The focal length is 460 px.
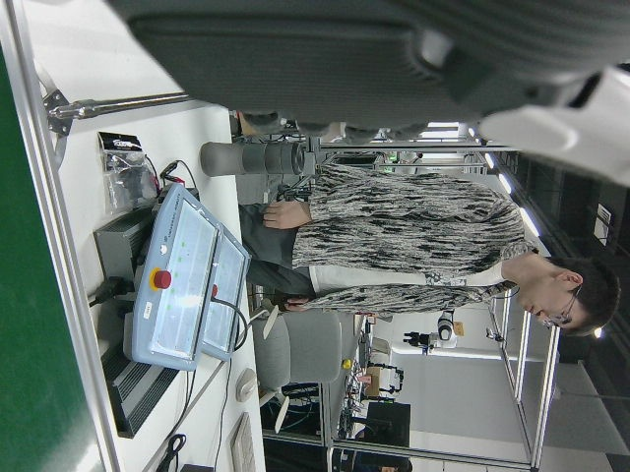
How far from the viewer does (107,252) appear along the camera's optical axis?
718 millimetres

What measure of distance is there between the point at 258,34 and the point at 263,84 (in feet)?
0.045

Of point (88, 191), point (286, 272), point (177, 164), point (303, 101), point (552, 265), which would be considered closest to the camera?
point (303, 101)

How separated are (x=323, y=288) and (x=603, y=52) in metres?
1.361

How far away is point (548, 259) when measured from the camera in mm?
1238

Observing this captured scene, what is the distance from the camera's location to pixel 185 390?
97.4cm

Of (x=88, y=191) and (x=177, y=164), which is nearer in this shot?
(x=88, y=191)

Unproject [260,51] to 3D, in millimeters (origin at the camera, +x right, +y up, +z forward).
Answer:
(-10, 32, 81)

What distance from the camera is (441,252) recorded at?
1260mm

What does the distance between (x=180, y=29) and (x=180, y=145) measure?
0.941m

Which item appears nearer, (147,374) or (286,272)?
(147,374)

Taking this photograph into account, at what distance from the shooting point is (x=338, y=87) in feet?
0.287

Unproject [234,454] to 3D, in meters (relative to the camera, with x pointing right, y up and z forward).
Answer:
(-0.223, -0.603, 1.241)

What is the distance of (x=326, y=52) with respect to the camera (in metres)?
0.078

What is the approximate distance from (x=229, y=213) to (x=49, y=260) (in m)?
0.947

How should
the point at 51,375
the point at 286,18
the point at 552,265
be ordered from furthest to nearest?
the point at 552,265, the point at 51,375, the point at 286,18

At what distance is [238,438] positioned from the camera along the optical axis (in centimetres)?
126.4

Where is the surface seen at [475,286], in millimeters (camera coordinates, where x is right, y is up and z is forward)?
(450, -149, 1285)

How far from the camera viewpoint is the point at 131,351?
683mm

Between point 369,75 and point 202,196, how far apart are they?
1.021m

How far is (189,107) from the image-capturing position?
1.001m

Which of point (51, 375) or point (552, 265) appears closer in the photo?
point (51, 375)

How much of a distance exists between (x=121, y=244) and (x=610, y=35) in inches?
28.93
